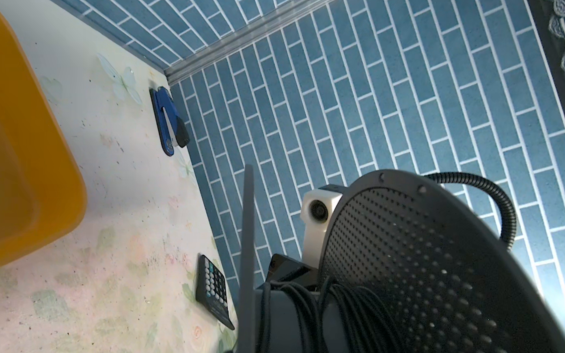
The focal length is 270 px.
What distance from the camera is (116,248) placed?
0.381m

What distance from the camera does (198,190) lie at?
73.2 cm

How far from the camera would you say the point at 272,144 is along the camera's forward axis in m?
0.783

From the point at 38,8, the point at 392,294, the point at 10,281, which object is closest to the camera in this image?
the point at 392,294

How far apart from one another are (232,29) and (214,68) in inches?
4.36

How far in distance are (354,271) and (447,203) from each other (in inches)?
2.56

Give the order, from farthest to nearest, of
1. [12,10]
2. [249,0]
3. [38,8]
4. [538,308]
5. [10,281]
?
1. [249,0]
2. [38,8]
3. [12,10]
4. [10,281]
5. [538,308]

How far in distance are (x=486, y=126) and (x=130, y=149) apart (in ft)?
2.566

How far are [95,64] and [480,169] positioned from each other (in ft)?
2.778

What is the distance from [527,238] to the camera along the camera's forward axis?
2.302 ft

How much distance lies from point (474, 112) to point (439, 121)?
0.069 meters

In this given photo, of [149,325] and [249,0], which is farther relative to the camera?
[249,0]

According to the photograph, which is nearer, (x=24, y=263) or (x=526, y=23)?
(x=24, y=263)

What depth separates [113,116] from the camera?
0.472m

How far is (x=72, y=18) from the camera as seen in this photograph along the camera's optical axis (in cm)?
44.8

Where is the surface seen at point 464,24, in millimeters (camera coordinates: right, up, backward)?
(400, 316, -726)

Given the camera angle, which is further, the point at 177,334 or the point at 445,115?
the point at 445,115

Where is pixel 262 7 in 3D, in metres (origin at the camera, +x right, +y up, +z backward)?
(-0.059, 0.394, -0.730)

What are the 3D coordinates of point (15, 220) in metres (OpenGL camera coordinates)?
(-0.291, -0.043, -0.253)

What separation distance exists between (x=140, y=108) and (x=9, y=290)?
424mm

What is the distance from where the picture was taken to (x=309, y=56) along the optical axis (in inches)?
30.43

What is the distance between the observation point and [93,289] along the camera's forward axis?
0.320 m

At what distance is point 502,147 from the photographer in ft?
2.332
